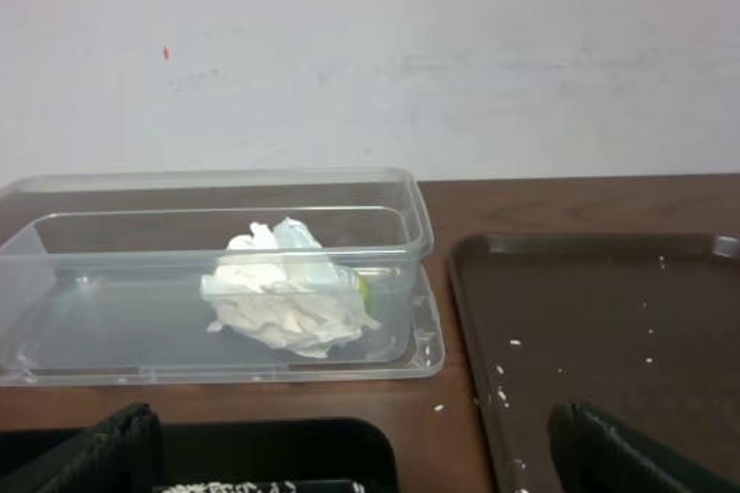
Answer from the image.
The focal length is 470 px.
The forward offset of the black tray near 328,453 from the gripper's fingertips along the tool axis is 10.9 cm.
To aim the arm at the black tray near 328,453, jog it 1.2 cm to the left and 13.2 cm down.
